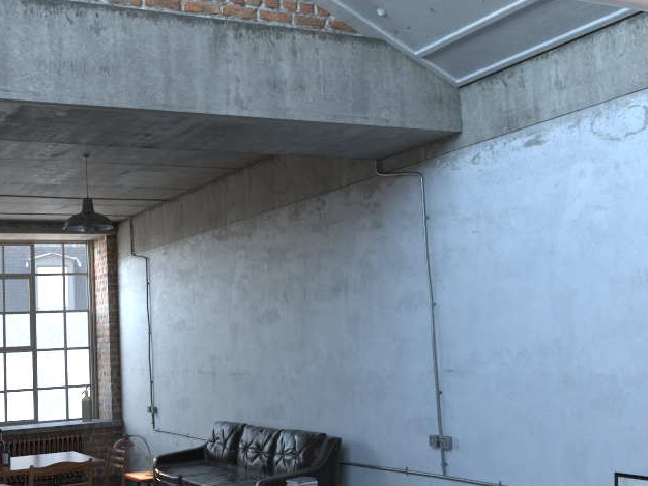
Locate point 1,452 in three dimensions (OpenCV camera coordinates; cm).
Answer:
(-299, 194, 832)

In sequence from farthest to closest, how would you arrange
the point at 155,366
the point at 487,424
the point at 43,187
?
the point at 155,366 > the point at 43,187 > the point at 487,424

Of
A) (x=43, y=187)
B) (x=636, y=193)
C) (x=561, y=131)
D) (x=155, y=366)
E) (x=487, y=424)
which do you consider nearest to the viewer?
(x=636, y=193)

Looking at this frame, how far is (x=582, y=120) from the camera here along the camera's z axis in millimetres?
6156

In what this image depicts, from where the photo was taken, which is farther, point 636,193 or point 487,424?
point 487,424

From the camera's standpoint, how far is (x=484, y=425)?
6.95 m

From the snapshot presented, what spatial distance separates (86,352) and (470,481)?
9008 mm

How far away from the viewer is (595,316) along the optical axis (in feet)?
19.9

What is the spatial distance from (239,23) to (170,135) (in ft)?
3.15

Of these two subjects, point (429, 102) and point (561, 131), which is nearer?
point (561, 131)

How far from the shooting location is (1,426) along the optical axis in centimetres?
1369

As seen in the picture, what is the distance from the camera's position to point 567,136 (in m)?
6.26

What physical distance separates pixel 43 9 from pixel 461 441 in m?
4.38

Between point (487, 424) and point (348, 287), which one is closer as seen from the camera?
point (487, 424)

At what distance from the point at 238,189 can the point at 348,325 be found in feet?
8.81

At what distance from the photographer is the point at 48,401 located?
46.5ft

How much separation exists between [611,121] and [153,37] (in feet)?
9.73

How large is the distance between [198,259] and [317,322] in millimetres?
2960

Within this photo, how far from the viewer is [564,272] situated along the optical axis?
6286 mm

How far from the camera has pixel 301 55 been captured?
6.49m

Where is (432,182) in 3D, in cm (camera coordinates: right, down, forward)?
(86, -48, 748)

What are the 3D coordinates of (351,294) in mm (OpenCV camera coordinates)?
(247, 474, 8483)

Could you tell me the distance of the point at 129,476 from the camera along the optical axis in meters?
10.4
